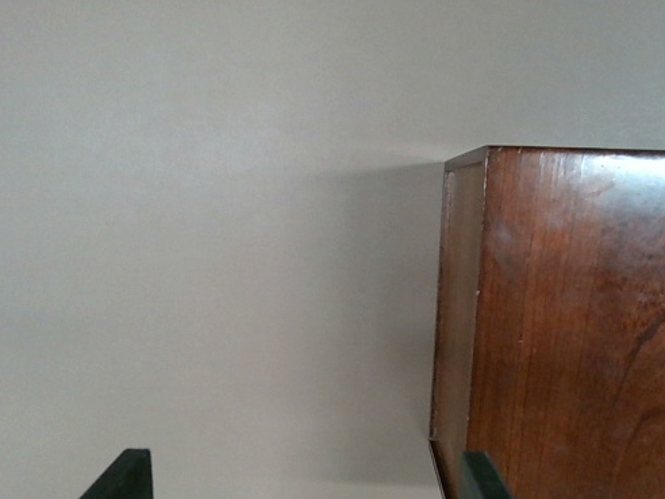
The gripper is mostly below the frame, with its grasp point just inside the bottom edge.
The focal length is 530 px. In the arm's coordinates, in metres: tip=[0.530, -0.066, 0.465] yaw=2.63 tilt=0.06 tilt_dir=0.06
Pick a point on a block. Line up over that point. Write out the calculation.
Block: at (602, 315)
Where the gripper would land: (350, 284)
Offset right in the picture: about 0.204 m
Offset up in the picture: about 0.000 m
Picture right, in the arm's axes = (cos(yaw), sin(yaw)) = (cos(2.63), sin(2.63)) = (-0.872, 0.490)
Picture up, in the arm's axes = (-sin(yaw), cos(yaw)) = (-0.490, -0.872)
Move = offset right * picture right + offset up * picture up = 0.204 * (-0.872, 0.490) + 0.000 * (-0.490, -0.872) = (-0.178, 0.100) m
Target = tip + move = (0.530, -0.066) + (-0.178, 0.100) = (0.352, 0.034) m
Distance to move = sqrt((-0.178)^2 + 0.100^2) = 0.204 m
Lined up already (within 0.02 m)? 0.204 >= 0.02, so no
